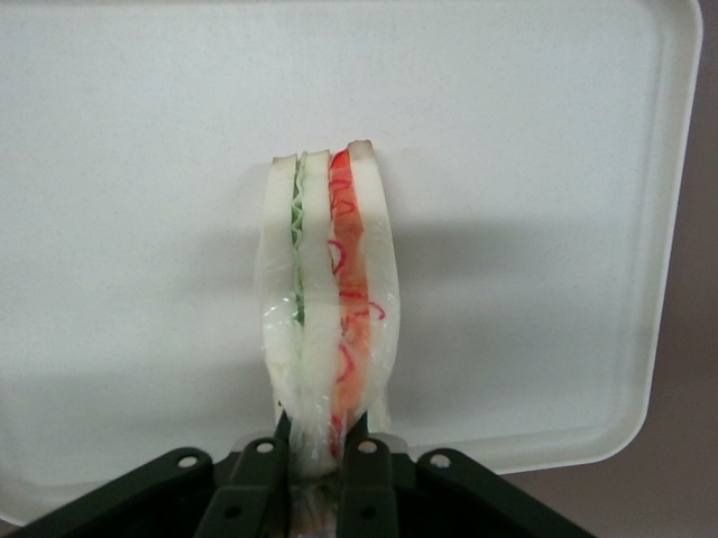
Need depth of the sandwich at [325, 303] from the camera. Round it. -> 14 cm
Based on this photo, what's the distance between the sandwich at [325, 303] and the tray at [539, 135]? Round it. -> 15 cm
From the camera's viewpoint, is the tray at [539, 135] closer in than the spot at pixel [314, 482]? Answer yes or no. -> no
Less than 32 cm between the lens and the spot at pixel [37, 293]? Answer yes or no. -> yes
